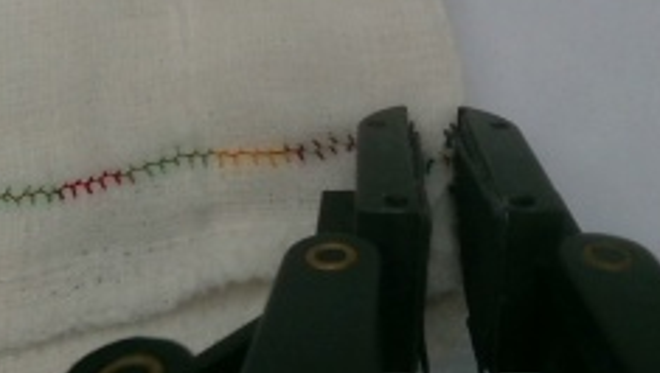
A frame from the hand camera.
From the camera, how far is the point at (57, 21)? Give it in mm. ~112 mm
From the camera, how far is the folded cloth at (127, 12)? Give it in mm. ~110 mm
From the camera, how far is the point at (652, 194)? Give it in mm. ~113 mm
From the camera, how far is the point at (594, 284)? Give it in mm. ~65 mm
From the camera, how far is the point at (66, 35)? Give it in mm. ~111 mm
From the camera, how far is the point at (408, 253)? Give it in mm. ~76 mm
